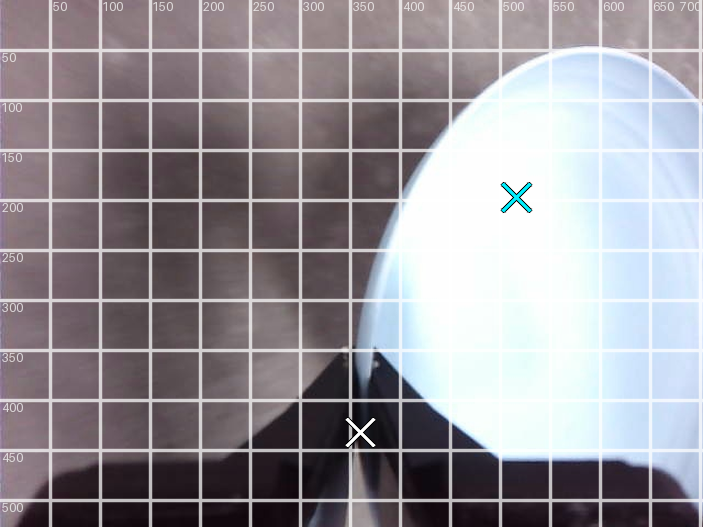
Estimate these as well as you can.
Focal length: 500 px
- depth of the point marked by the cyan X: 173mm
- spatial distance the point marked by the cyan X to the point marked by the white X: 99mm
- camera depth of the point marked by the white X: 120mm
